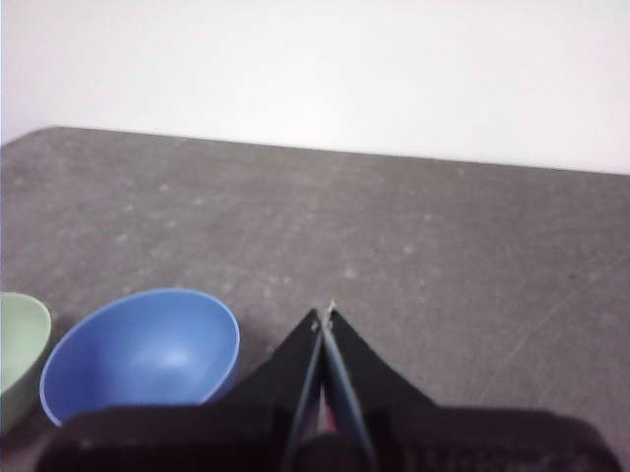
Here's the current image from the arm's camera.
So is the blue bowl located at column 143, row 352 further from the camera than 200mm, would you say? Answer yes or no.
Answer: yes
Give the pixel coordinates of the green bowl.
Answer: column 20, row 344
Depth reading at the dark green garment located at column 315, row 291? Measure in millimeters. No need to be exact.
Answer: There isn't a dark green garment in this view.
